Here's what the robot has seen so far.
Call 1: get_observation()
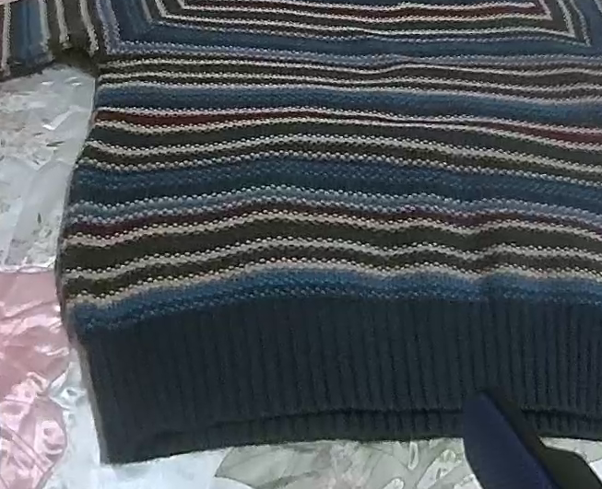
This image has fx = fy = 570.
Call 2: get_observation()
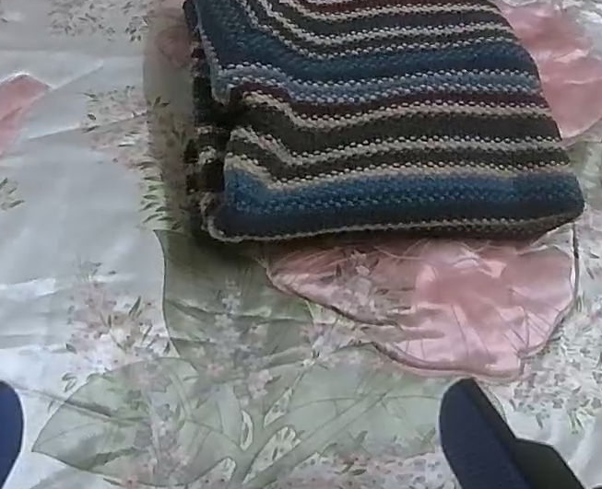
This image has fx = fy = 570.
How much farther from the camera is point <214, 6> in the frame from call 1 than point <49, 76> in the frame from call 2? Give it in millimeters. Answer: 182mm
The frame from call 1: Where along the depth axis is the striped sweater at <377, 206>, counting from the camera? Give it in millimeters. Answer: approximately 409mm
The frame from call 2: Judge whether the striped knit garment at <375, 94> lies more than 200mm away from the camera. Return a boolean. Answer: true
